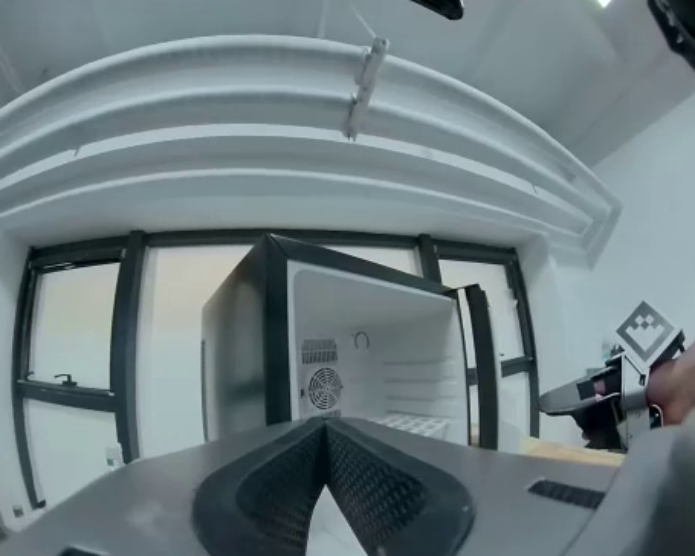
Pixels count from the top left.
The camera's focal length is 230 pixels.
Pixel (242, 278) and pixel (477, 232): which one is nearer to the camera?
pixel (242, 278)
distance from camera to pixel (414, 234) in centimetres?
about 141.5 centimetres
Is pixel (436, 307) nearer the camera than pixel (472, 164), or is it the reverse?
pixel (436, 307)
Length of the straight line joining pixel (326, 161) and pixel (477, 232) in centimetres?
about 104.7 centimetres
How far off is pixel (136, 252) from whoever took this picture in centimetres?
about 90.6 centimetres
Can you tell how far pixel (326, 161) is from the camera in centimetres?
about 108.4 centimetres
